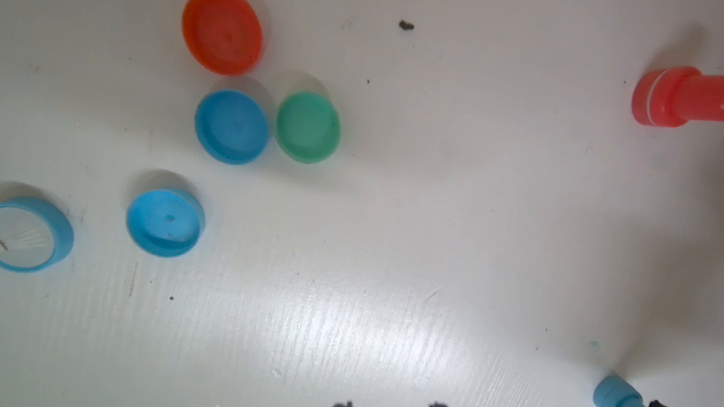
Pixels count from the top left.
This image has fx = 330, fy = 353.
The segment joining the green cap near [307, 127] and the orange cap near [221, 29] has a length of 4.3 cm.
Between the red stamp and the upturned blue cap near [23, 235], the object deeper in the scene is the red stamp.
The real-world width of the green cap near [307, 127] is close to 2.6 cm.
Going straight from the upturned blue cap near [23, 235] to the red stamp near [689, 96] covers 28.0 cm.
